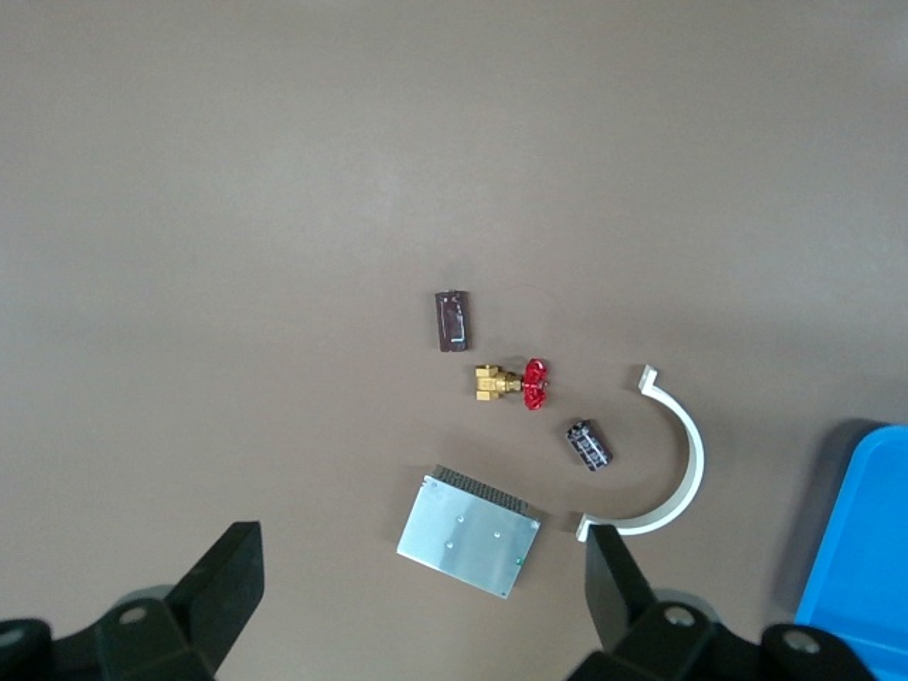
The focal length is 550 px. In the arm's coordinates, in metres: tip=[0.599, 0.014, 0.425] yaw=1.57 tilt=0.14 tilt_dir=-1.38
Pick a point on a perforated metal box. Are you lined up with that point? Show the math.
Perforated metal box: pixel (468, 531)
Going straight down, the gripper lands at: (504, 358)
Gap right in the picture ≈ -0.037 m
Gap up in the picture ≈ -0.180 m
Picture right, in the arm's axes = (cos(yaw), sin(yaw)) = (cos(1.57), sin(1.57)) = (0.001, 1.000)
Picture up, in the arm's axes = (-sin(yaw), cos(yaw)) = (-1.000, 0.001)
Move = gap right × picture right + gap up × picture up = -0.037 × (0.001, 1.000) + (-0.180) × (-1.000, 0.001) = (0.180, -0.037) m
Target = tip + move = (0.599, 0.014) + (0.180, -0.037) = (0.779, -0.023) m
Length of the move = √(0.180² + (-0.037)²) = 0.184 m
Lined up (within 0.02 m)? 0.184 ≥ 0.02, so no
